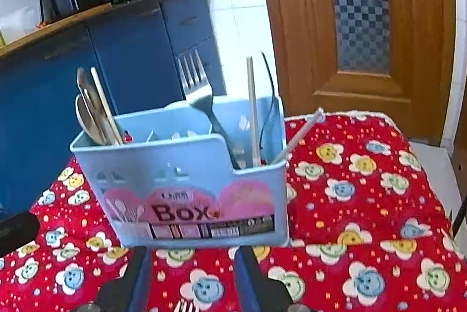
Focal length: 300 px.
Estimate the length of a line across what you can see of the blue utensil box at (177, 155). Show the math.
True span ~ 14.3 cm
Opposite edges: (176, 104), (181, 248)
Apparent span = sqrt((181 - 176)**2 + (248 - 104)**2) = 144 px
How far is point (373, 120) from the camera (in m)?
0.414
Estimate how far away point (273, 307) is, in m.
0.082
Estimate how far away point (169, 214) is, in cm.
28.0
